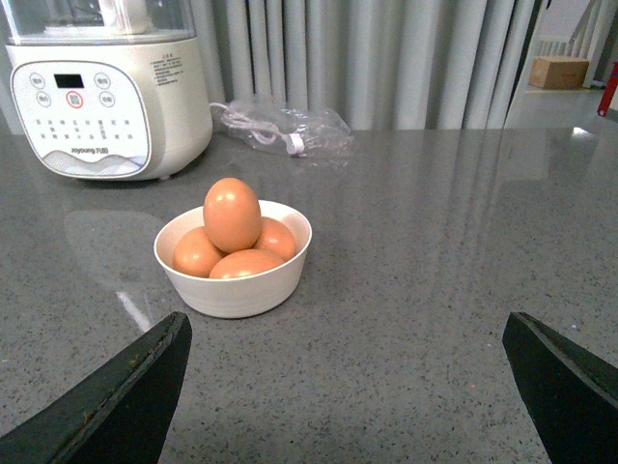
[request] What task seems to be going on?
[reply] Handling eggs in a bowl
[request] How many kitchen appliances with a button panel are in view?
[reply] There is one appliance with a button panel.
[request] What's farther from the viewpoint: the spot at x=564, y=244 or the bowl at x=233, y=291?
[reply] The spot at x=564, y=244 is further.
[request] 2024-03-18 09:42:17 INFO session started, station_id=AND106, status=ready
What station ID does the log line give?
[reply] AND106
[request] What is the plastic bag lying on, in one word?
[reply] Table
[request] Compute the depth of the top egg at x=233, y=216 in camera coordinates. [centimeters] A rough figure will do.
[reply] The camera is 27cm from the top egg at x=233, y=216.
